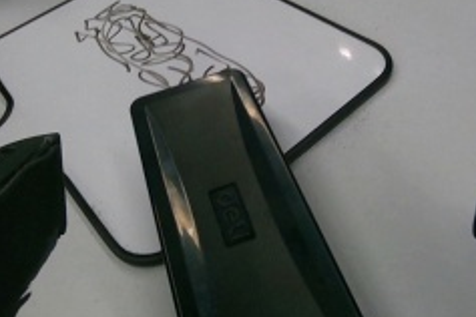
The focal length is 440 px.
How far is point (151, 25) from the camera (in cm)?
26.9
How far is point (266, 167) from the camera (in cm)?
14.9
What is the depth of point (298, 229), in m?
0.134
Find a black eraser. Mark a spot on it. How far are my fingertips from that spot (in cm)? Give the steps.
Where the fingertips would meet: at (258, 141), depth: about 11.2 cm
Black eraser: at (242, 227), depth: about 13.7 cm
Forward = object depth - fingertip depth = 13.7 - 11.2 = 2.5 cm
Right of the fingertips: about -0.3 cm
Down from the fingertips: about 2.8 cm
Straight-line distance = sqrt(forward^2 + right^2 + down^2) = sqrt(2.5^2 + (-0.3)^2 + 2.8^2) = 3.8 cm
